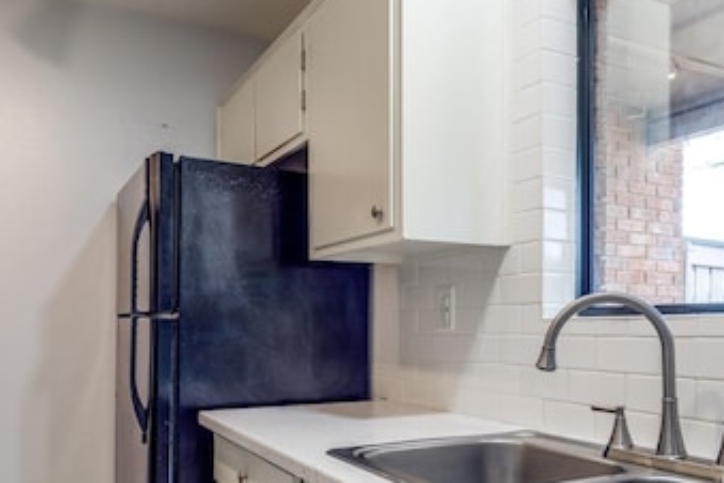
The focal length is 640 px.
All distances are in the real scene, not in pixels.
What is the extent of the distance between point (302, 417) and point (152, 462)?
0.49m

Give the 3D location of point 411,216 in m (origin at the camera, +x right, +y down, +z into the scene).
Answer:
(0.12, -0.06, 1.62)

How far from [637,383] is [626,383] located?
0.08 feet

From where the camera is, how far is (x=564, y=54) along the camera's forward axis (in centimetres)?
177

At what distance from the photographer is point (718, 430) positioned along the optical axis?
1263 millimetres

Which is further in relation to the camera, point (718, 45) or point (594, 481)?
point (718, 45)

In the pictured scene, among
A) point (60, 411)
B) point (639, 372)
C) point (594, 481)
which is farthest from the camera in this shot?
point (60, 411)

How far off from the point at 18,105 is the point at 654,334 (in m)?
2.36

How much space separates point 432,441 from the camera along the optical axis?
1470mm

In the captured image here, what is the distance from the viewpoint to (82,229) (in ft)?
8.31

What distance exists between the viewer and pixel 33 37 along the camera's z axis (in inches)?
99.8

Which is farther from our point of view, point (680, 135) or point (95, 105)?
point (95, 105)

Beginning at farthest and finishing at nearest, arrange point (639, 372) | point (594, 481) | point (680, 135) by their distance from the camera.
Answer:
point (680, 135) → point (639, 372) → point (594, 481)

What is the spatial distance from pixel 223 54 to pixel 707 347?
232 centimetres

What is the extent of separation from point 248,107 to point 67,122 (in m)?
0.74

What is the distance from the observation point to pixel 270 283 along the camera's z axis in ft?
6.77

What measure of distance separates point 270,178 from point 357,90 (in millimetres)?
472

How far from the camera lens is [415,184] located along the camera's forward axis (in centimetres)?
163

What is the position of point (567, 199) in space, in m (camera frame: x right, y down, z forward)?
(0.53, -0.10, 1.73)

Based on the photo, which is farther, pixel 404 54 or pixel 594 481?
pixel 404 54

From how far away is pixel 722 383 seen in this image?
1.27 m

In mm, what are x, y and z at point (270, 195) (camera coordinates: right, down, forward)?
(-306, -144, 2105)

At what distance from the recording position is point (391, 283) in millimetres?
2256
